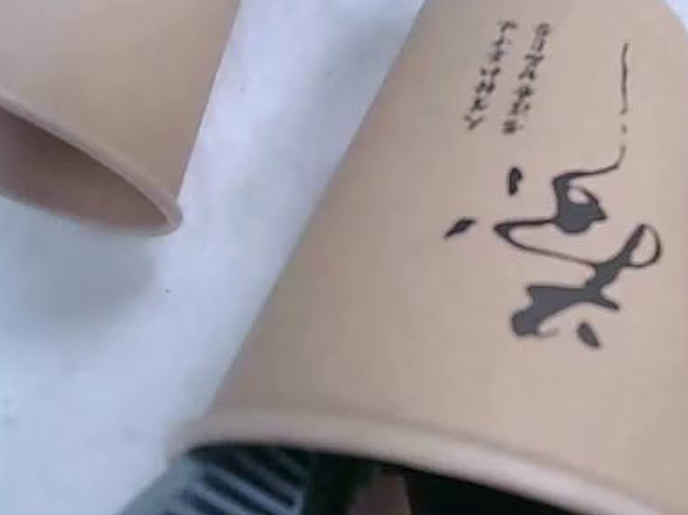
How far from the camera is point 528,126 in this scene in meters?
0.104

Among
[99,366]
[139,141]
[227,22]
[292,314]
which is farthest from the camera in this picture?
[99,366]

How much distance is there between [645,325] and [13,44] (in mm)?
90

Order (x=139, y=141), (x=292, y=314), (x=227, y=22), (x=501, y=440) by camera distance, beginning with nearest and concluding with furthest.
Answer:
1. (x=501, y=440)
2. (x=292, y=314)
3. (x=139, y=141)
4. (x=227, y=22)

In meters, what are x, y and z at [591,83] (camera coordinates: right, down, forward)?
(0.035, -0.024, 0.110)

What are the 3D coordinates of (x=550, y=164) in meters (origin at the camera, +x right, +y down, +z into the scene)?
(0.026, -0.012, 0.099)

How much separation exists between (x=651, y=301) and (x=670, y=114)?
3.8 cm

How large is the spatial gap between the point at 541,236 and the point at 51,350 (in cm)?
12.7

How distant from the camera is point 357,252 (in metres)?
0.098

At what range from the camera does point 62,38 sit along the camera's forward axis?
119 millimetres

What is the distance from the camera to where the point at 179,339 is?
0.177 meters

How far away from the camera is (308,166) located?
0.587ft

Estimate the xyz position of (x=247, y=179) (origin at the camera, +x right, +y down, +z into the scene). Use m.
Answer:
(-0.021, -0.017, 0.182)

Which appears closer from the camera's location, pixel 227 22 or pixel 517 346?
pixel 517 346

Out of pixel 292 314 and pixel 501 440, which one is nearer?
pixel 501 440

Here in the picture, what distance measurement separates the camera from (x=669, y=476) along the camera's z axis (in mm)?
79

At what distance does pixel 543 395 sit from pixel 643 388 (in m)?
0.013

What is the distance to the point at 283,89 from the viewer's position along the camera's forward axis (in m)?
0.185

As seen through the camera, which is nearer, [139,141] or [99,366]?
[139,141]

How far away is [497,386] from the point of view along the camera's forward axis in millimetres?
79

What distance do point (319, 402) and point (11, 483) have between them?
4.73 inches

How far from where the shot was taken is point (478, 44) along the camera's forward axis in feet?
0.391
